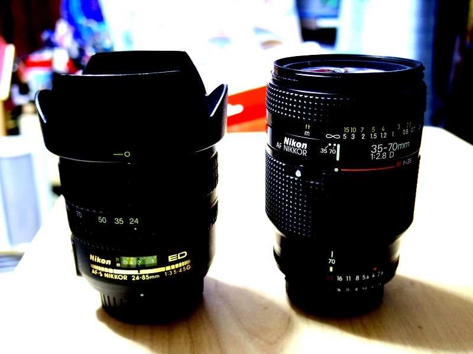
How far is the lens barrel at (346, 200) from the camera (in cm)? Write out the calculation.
Edge pixels: (346, 53), (346, 315)
Physical span ≈ 12.9 cm
Span in the image = 315 - 53 = 262 px
Focal length ≈ 530 px
Distance from the camera = focal length · physical span / span in the image = 530 · 12.9 / 262 = 26.1 cm
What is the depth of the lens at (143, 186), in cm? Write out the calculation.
Edge pixels: (131, 51), (131, 322)
Physical span ≈ 13.3 cm
Span in the image = 322 - 51 = 271 px
Distance from the camera = focal length · physical span / span in the image = 530 · 13.3 / 271 = 26.0 cm
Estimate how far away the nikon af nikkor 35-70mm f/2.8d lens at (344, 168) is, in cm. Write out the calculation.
Edge pixels: (347, 54), (342, 315)
Physical span ≈ 12.9 cm
Span in the image = √((347 - 342)² + (315 - 54)²) = 261 px
Distance from the camera = focal length · physical span / span in the image = 530 · 12.9 / 261 = 26.2 cm
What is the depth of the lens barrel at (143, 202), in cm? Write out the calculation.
Edge pixels: (131, 50), (131, 321)
Physical span ≈ 13.3 cm
Span in the image = 321 - 50 = 271 px
Distance from the camera = focal length · physical span / span in the image = 530 · 13.3 / 271 = 26.0 cm
